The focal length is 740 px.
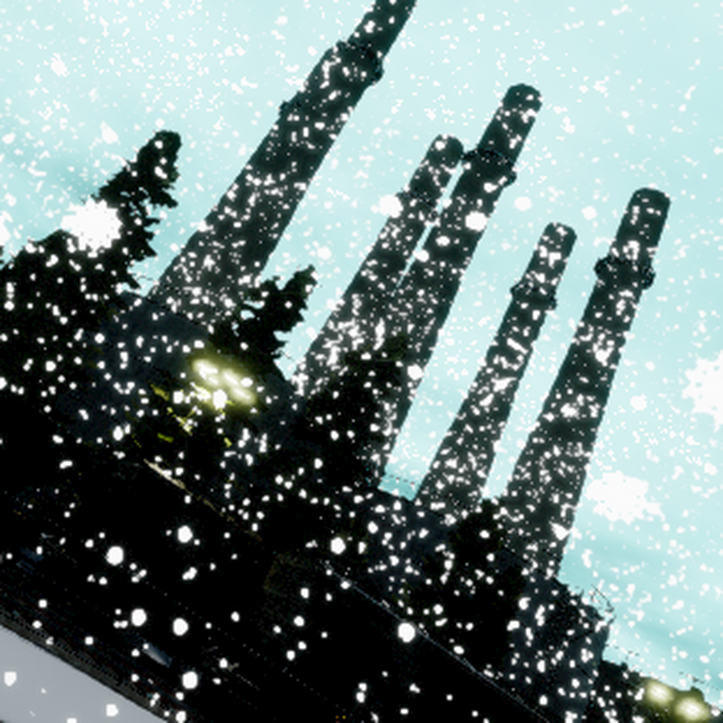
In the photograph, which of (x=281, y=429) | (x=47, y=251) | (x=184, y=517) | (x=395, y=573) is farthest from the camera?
(x=395, y=573)

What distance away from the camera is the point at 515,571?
40805 mm

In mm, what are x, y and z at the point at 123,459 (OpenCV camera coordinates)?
(-8391, 3359, 25650)

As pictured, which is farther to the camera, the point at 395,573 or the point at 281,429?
the point at 395,573

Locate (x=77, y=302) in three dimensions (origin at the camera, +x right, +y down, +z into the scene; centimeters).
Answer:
(-1320, -268, 3258)

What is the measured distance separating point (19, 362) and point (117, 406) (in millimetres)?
5890

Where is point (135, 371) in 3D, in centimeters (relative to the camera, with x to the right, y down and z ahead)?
(-1129, 48, 3580)

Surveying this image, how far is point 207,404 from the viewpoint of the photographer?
95.3ft

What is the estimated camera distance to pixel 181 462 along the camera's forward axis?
1156 inches

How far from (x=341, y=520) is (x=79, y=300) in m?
24.7

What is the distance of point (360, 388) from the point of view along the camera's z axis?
113 feet

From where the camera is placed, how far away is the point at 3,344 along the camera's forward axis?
3044 centimetres

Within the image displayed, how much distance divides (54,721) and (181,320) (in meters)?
27.2

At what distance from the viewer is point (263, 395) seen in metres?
37.4

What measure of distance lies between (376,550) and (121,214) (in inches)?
983

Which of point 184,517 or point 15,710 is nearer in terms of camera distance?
point 15,710

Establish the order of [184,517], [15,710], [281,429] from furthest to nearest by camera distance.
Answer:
[281,429] → [184,517] → [15,710]

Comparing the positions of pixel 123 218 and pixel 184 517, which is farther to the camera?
pixel 123 218

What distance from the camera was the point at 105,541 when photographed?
74.2 feet

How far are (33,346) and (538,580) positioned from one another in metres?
30.9

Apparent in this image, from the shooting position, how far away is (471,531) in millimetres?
41784

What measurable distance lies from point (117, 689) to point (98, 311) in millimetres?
19105

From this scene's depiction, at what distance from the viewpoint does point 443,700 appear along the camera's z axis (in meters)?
27.1
